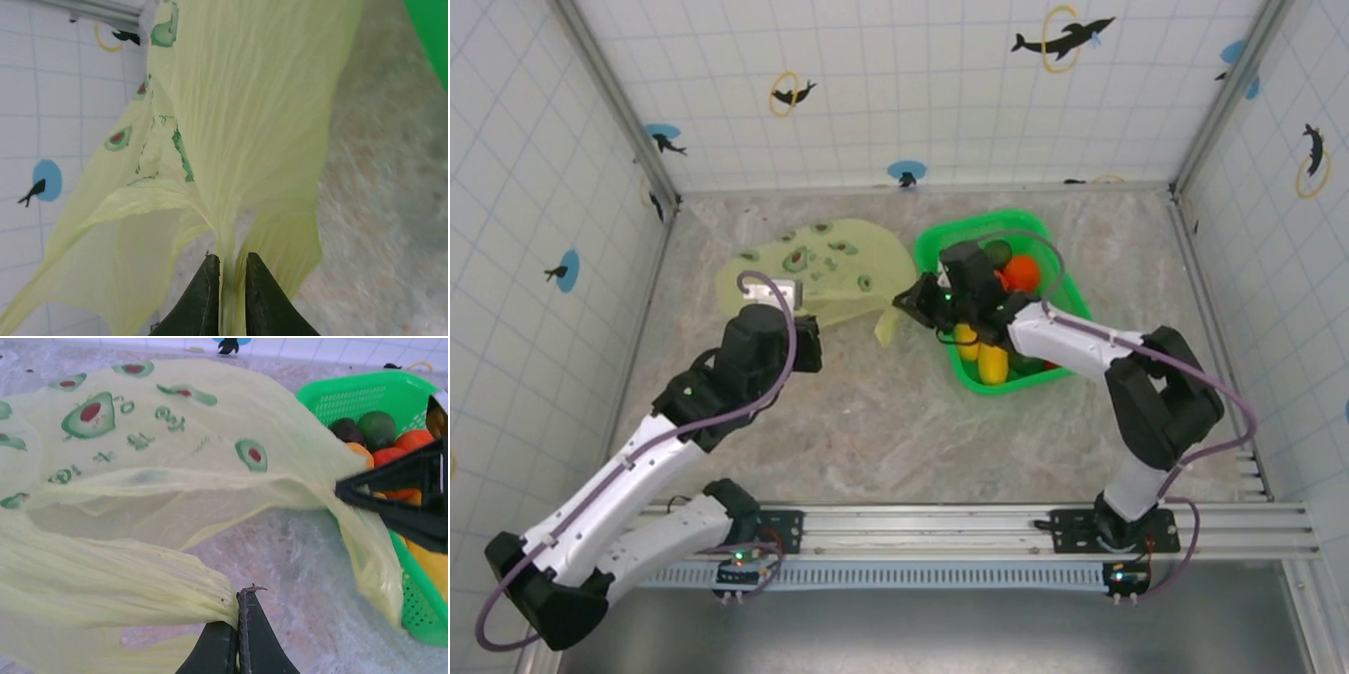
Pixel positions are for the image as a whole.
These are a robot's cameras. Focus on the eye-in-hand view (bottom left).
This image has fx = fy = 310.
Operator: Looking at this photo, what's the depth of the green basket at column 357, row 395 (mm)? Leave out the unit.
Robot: 437
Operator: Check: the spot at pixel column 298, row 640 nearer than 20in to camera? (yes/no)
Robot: yes
